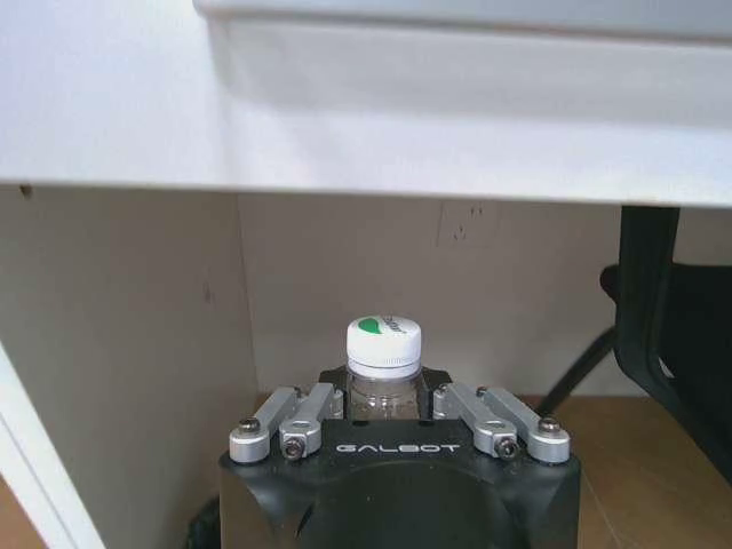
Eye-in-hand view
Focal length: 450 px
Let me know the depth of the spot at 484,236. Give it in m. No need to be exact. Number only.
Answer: 0.72
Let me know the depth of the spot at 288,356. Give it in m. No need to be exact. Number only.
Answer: 0.82
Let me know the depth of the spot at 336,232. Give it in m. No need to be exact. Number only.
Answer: 0.71
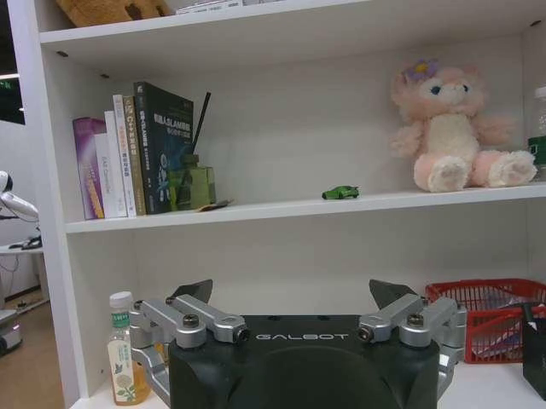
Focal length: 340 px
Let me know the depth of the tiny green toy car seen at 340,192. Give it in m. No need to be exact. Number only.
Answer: 0.63
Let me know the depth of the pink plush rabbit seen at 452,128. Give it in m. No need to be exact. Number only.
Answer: 0.65
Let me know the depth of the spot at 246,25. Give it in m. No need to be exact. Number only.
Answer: 0.59
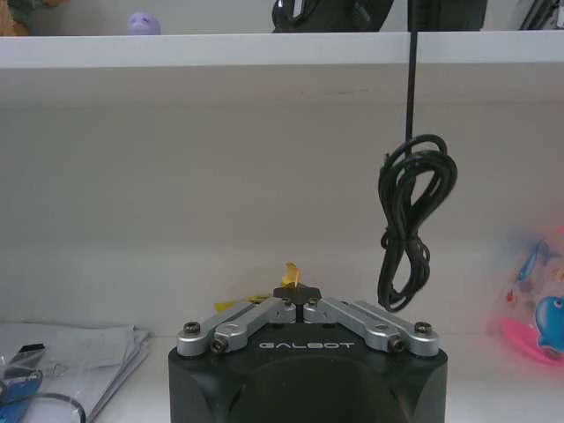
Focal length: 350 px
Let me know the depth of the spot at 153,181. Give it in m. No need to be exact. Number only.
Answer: 0.48
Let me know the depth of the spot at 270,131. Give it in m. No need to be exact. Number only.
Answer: 0.46
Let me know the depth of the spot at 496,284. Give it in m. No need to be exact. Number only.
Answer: 0.50
